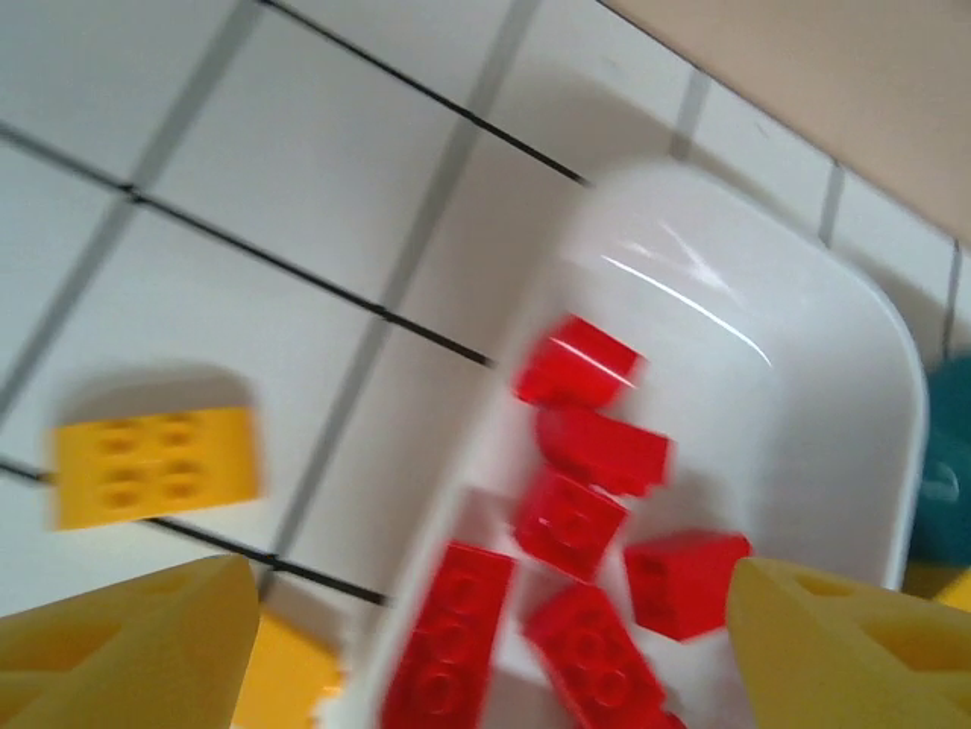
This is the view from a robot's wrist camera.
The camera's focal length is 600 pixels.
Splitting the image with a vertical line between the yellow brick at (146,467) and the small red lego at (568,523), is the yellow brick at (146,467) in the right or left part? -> Left
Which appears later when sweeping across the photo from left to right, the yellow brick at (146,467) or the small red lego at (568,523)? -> The small red lego
